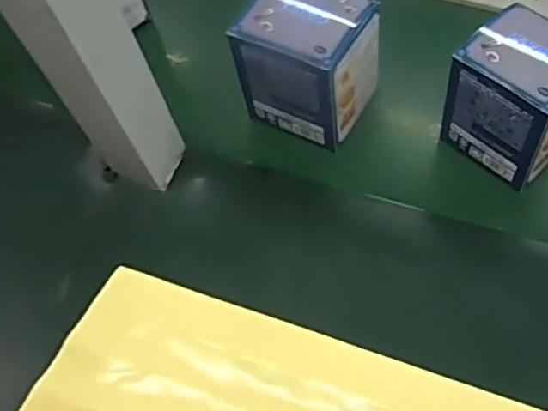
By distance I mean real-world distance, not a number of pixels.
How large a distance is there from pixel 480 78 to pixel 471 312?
171mm

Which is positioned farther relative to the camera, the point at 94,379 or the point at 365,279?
the point at 365,279

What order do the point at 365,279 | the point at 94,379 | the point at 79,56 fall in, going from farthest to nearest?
1. the point at 365,279
2. the point at 94,379
3. the point at 79,56

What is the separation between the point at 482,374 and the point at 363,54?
25.1cm

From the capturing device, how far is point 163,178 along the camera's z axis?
44.6 centimetres

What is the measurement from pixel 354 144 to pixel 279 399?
229 millimetres

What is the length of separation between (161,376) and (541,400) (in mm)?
249

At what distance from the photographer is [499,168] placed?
1.336 feet

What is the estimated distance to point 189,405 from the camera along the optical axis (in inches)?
14.04

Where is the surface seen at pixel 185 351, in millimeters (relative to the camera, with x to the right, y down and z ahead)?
(-50, 89, 375)

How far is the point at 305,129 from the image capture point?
44.9 cm

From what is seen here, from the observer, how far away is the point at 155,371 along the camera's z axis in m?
0.371

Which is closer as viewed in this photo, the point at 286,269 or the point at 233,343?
the point at 233,343

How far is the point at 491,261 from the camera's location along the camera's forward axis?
1.284 feet

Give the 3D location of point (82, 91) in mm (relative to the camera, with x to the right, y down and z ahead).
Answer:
(-108, -69, 366)

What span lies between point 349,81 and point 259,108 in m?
0.082

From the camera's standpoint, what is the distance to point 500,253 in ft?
1.270

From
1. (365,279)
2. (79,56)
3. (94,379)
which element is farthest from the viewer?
(365,279)

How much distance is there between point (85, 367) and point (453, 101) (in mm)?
298

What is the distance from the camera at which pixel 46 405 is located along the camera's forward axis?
14.46 inches

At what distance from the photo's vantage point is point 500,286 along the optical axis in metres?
0.388

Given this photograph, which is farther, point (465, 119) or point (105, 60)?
point (465, 119)

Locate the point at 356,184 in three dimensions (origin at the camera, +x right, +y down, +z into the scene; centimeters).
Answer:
(7.4, -1.9, 49.5)
